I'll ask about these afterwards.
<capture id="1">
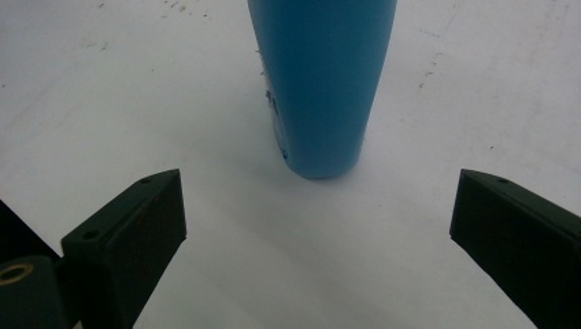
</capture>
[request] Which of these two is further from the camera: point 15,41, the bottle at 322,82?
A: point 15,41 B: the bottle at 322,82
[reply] A
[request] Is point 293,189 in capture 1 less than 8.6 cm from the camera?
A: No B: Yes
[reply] A
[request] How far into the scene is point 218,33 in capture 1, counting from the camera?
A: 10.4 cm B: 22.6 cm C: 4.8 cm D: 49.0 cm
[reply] B
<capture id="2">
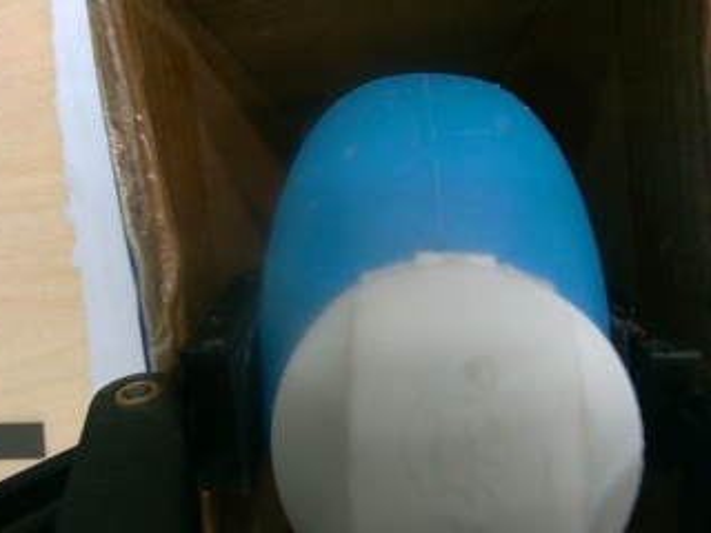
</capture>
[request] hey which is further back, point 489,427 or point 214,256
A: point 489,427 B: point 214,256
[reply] B
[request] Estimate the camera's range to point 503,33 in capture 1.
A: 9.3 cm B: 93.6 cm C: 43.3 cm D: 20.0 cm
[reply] D
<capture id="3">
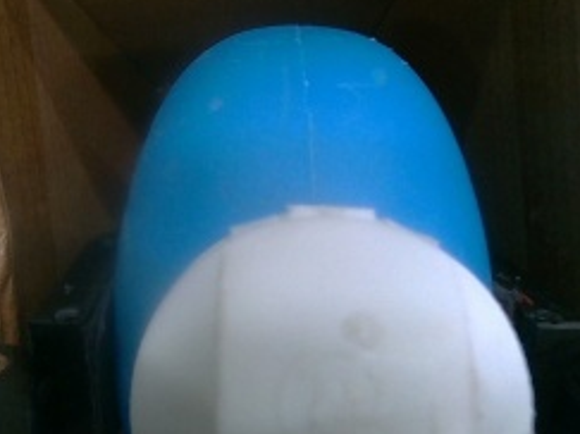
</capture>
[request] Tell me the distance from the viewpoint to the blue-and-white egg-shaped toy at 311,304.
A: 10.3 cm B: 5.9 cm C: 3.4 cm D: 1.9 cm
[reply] B
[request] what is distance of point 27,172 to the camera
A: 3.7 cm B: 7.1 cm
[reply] B
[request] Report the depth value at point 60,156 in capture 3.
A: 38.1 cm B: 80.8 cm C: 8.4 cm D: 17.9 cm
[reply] C
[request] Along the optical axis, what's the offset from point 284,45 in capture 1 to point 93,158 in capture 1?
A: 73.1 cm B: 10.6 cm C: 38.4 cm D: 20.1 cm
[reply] B
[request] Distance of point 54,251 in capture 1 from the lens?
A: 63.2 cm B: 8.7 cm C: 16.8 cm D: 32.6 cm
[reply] C
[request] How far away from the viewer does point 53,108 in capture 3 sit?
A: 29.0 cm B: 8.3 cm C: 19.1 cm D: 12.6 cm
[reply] B
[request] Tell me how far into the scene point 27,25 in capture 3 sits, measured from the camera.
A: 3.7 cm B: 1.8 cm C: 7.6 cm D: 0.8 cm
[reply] C
